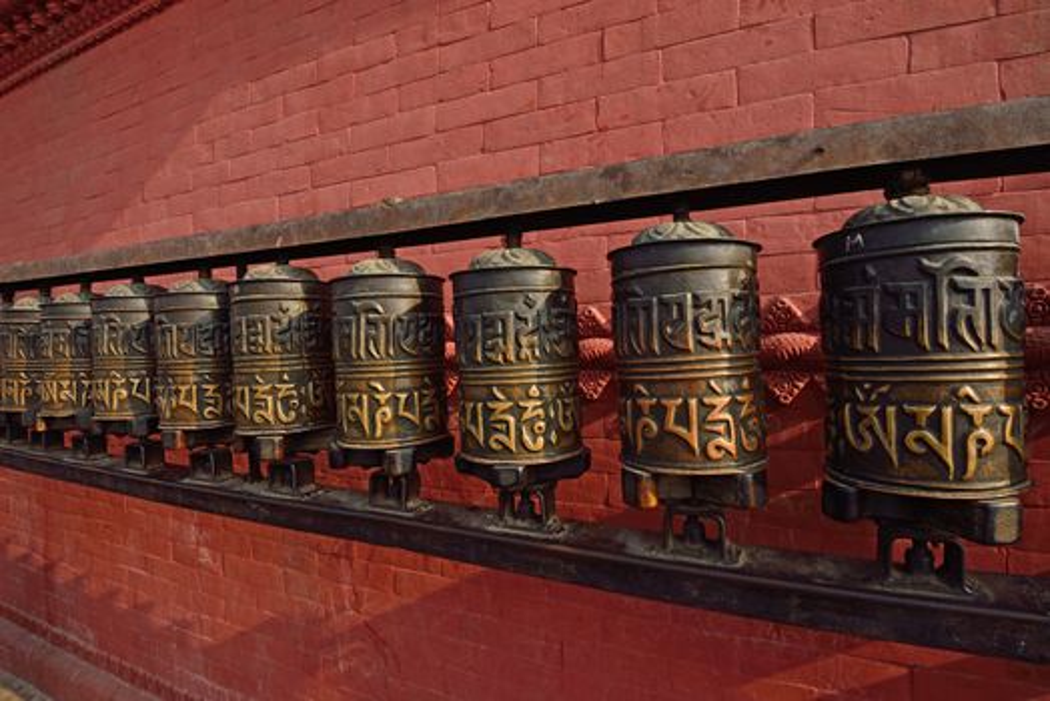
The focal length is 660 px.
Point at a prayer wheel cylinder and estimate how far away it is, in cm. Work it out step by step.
Position in the image: (924, 365)
Opposite edges: (920, 193), (936, 529)
Apparent size = sqrt((936 - 920)^2 + (529 - 193)^2) = 336 px
Actual size: about 27.6 cm
Distance = focal length * actual size / apparent size = 660 * 27.6 / 336 = 54.2 cm
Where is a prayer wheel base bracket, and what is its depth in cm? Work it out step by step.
Position in the image: (928, 513)
Opposite edges: (822, 497), (1018, 525)
Apparent size = sqrt((1018 - 822)^2 + (525 - 497)^2) = 198 px
Actual size: about 16.7 cm
Distance = focal length * actual size / apparent size = 660 * 16.7 / 198 = 55.7 cm
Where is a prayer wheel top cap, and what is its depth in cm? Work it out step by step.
Position in the image: (918, 209)
Opposite edges: (846, 221), (1020, 215)
Apparent size = sqrt((1020 - 846)^2 + (221 - 215)^2) = 174 px
Actual size: about 14.6 cm
Distance = focal length * actual size / apparent size = 660 * 14.6 / 174 = 55.4 cm
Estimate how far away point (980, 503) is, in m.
0.531
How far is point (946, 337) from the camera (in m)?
0.535
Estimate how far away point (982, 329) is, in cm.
53.2
